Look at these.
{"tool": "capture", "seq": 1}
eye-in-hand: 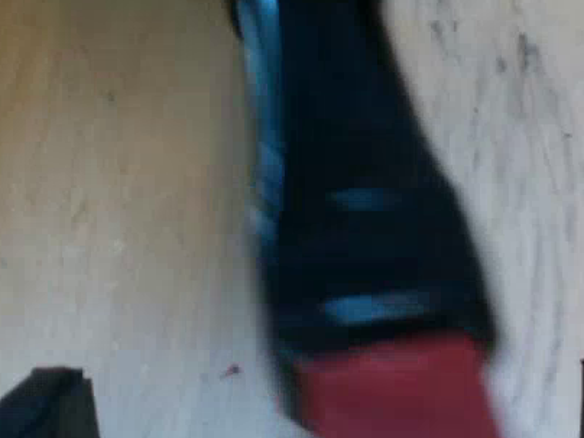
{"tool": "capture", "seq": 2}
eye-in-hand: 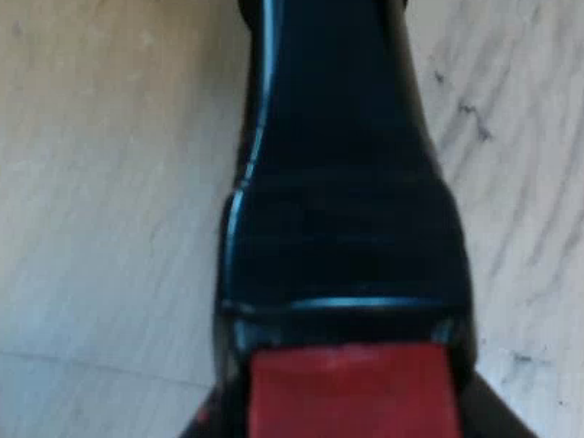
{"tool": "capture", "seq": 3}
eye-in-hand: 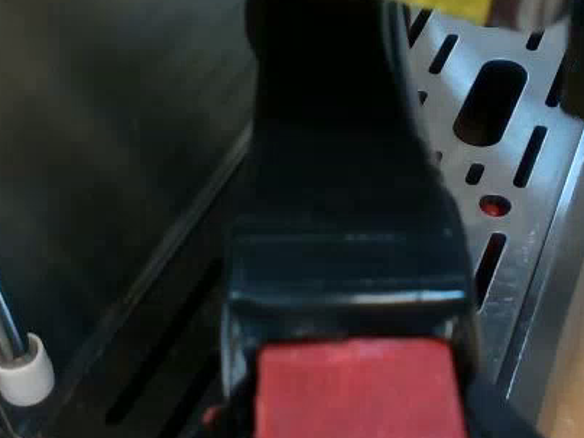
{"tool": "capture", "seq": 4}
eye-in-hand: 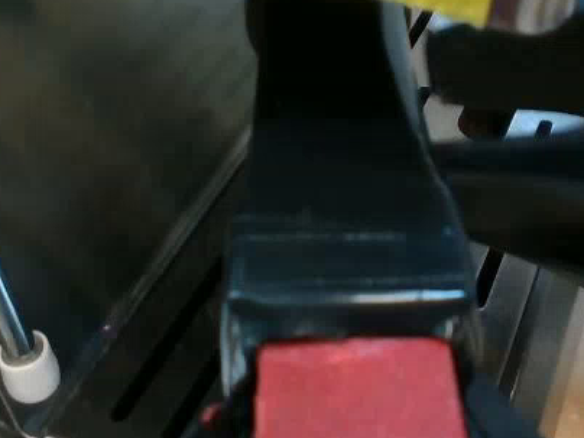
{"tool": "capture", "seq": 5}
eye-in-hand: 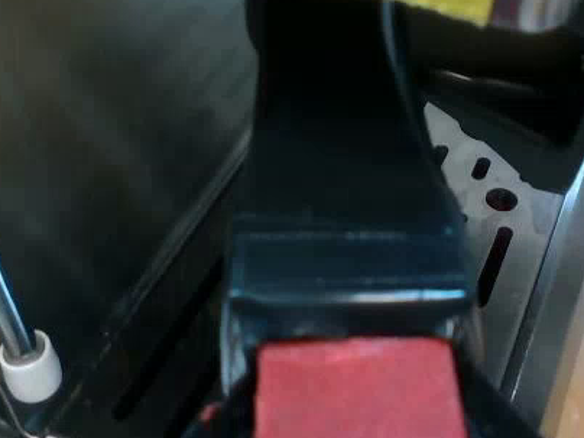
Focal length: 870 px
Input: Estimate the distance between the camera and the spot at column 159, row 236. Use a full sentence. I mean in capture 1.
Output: The depth of the spot at column 159, row 236 is 0.260 m.
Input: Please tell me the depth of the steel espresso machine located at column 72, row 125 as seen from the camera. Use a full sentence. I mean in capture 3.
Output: The z-distance from the camera to the steel espresso machine located at column 72, row 125 is 0.215 m.
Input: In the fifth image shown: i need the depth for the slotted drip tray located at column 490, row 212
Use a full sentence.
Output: The range from the camera to the slotted drip tray located at column 490, row 212 is 0.296 m.
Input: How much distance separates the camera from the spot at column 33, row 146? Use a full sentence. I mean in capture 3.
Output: The distance between the camera and the spot at column 33, row 146 comes out to 0.202 m.
